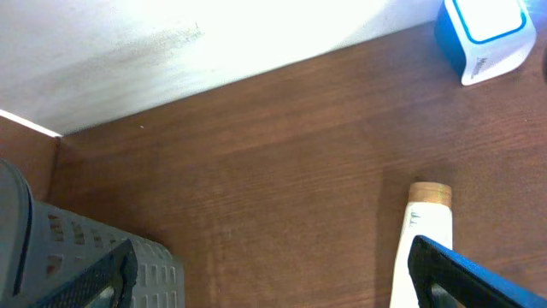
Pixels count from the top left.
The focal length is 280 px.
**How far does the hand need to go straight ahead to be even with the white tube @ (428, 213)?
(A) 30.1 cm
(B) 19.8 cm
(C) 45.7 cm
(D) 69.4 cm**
B

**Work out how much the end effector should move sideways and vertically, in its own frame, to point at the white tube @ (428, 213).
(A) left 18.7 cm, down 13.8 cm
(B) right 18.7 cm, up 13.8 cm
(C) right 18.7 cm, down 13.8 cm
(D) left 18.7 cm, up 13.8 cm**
C

